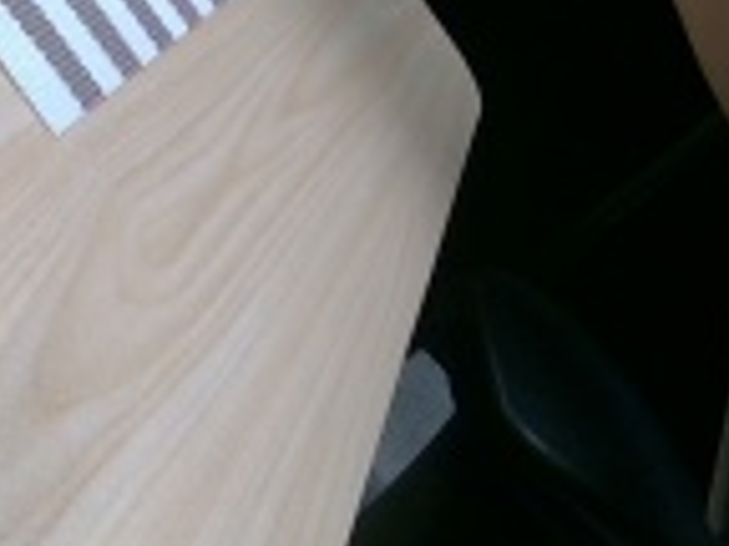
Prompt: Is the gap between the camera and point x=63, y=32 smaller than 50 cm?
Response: yep

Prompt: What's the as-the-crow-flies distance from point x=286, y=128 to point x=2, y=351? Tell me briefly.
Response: Between point x=286, y=128 and point x=2, y=351, the distance is 14.6 cm.

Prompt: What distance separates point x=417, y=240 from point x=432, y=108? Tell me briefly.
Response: The distance from point x=417, y=240 to point x=432, y=108 is 9.4 cm.

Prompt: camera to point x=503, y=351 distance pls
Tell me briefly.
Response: The picture puts point x=503, y=351 at a depth of 36.7 cm.

